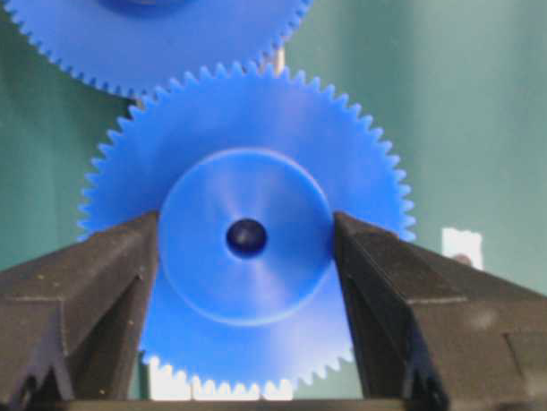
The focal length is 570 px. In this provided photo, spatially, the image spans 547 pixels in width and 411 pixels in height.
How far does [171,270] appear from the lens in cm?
15.8

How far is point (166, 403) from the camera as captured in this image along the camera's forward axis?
0.081 m

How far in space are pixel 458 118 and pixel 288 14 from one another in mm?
106

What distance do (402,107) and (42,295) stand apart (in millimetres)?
195

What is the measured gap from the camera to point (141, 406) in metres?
0.081

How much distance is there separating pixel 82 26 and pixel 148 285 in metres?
0.094

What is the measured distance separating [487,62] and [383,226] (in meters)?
0.129

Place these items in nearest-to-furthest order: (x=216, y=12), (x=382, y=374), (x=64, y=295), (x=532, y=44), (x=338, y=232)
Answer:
(x=64, y=295)
(x=382, y=374)
(x=338, y=232)
(x=216, y=12)
(x=532, y=44)

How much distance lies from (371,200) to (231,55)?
6.8 centimetres

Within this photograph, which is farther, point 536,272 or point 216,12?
point 536,272

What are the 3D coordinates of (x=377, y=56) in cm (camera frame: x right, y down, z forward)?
(4.6, -6.7, 25.6)

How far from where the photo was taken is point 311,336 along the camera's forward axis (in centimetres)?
17.0

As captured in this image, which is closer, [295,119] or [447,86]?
[295,119]

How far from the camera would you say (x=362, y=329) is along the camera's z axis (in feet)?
0.447

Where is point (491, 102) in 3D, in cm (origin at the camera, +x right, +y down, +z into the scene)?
(9.7, -4.6, 25.7)

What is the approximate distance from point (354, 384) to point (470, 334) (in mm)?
191

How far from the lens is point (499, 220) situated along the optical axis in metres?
0.261

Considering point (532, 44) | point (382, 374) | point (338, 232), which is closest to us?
point (382, 374)

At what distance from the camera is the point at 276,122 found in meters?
0.161

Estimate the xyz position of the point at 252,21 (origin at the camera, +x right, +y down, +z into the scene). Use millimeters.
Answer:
(-7, -61, 190)

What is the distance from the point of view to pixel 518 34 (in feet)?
0.829

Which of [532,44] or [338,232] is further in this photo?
[532,44]

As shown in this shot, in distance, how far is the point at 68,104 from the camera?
26.5 cm
